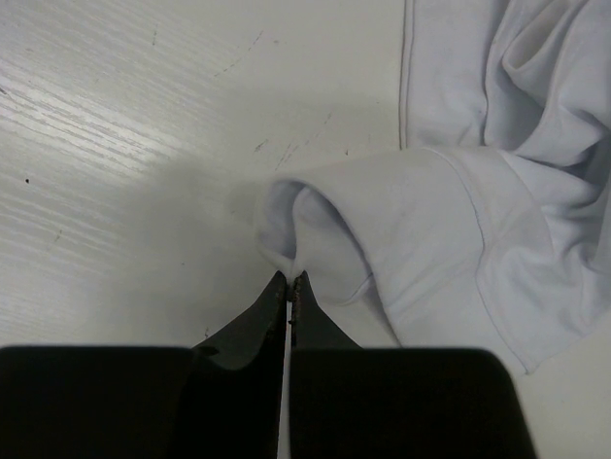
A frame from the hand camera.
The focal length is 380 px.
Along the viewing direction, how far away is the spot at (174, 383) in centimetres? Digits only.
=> 3.2
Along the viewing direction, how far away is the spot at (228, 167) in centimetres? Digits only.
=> 19.6
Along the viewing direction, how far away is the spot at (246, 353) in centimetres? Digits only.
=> 7.2
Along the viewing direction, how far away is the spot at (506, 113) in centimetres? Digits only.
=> 25.5
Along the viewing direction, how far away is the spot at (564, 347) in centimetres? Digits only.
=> 27.0
